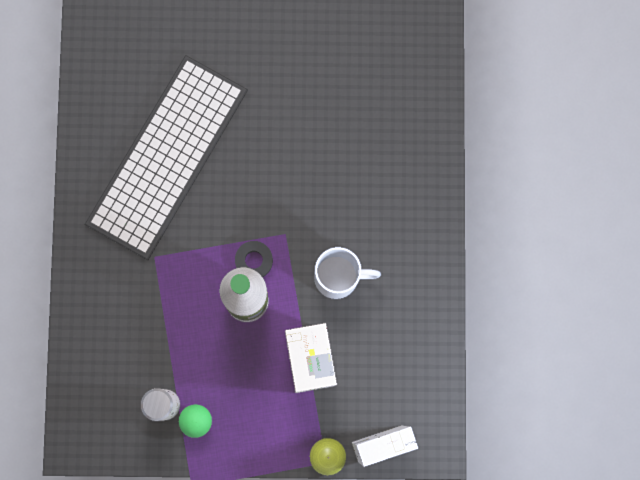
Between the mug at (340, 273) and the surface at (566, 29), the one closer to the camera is the mug at (340, 273).
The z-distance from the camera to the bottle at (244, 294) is 1.89 metres.
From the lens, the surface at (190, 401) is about 2.13 metres away.
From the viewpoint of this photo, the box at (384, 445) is 1.97 metres away.
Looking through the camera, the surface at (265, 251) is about 2.15 metres away.
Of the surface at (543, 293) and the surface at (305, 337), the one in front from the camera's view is the surface at (305, 337).
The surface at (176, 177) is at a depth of 2.16 metres.
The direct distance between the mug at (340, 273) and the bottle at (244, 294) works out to 0.32 metres.
